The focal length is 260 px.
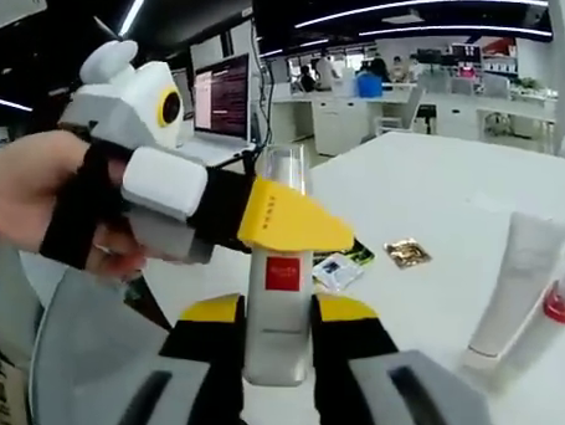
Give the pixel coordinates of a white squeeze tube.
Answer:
(509, 287)

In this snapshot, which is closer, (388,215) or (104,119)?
(104,119)

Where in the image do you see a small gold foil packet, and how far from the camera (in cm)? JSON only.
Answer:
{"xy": [407, 251], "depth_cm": 40.5}

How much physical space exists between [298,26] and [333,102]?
129.60 inches

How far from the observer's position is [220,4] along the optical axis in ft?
1.344

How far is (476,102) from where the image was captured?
6.467 feet

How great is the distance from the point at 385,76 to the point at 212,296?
5620 mm

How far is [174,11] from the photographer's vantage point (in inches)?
20.54

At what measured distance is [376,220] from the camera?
509 millimetres

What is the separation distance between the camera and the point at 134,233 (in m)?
0.104

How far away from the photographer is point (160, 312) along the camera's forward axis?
1.172ft

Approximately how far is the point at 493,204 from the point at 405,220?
0.790 feet

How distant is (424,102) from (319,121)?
4.262 feet

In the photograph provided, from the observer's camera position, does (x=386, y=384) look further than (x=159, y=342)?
No

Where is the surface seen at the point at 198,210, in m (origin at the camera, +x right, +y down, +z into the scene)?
(-0.032, 0.000, 0.097)

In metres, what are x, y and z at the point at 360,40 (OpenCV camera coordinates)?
(1.825, -3.865, 4.815)

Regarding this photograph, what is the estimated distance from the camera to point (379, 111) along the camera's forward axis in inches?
102.35

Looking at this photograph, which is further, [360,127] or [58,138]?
[360,127]

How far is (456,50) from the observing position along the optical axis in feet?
10.934

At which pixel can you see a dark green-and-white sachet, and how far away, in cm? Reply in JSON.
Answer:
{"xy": [342, 266], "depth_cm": 40.0}
